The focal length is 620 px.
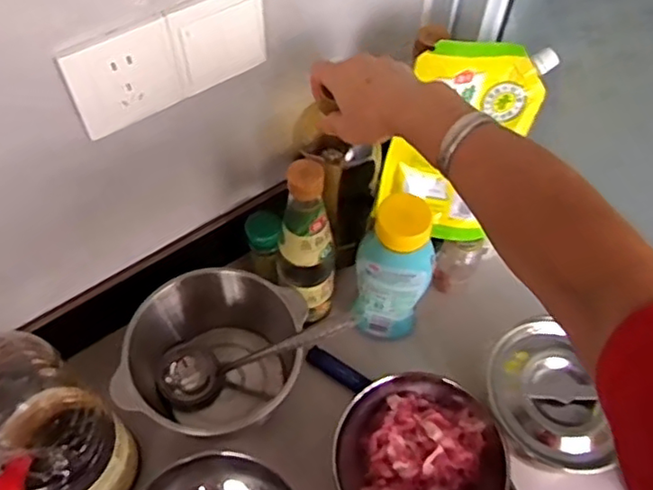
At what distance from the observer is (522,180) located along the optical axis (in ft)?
1.23

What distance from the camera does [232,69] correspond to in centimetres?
55.8

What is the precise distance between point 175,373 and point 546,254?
455 mm

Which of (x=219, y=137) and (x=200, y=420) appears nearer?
(x=219, y=137)

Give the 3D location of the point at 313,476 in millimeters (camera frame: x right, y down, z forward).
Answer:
(-13, 247, 668)

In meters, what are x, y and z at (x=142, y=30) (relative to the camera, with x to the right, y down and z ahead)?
(-0.138, -0.162, 0.475)

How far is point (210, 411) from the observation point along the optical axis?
0.71m

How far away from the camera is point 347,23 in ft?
2.06

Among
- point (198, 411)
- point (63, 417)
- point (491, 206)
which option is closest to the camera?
point (491, 206)

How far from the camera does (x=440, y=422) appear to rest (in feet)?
2.08

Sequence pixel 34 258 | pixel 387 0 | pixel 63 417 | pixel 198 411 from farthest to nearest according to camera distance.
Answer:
pixel 198 411, pixel 387 0, pixel 34 258, pixel 63 417

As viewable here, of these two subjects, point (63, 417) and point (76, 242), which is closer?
point (63, 417)

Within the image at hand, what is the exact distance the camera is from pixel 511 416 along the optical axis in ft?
2.02

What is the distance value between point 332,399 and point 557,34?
0.46 meters

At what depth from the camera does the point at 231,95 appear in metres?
0.59

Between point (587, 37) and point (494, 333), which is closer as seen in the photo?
point (587, 37)

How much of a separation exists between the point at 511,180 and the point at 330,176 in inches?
9.51

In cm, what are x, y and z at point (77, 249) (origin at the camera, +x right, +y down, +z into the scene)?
(-23.0, 0.5, 58.6)

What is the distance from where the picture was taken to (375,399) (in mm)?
665

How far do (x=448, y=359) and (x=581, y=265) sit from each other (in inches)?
15.56

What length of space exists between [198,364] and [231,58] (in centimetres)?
33.8

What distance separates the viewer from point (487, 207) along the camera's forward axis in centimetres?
40.8

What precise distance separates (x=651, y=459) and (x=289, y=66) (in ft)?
1.48
